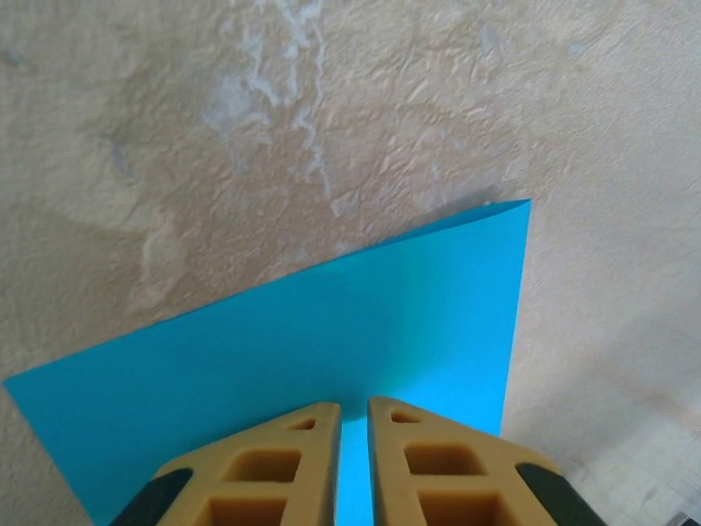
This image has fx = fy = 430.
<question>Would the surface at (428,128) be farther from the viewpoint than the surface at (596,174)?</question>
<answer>no</answer>
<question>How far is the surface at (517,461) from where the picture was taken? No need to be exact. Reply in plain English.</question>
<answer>Estimated at 6 cm.</answer>
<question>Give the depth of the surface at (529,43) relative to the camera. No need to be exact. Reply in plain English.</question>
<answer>The surface at (529,43) sits about 8 cm away.</answer>
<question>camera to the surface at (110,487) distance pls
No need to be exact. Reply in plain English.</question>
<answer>About 7 cm.</answer>
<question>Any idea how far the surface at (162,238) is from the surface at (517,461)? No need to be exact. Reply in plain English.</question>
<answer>Around 6 cm, point to point.</answer>
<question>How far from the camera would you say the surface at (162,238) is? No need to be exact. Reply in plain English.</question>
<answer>I'd say 6 cm.</answer>
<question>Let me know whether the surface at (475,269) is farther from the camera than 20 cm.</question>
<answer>no</answer>
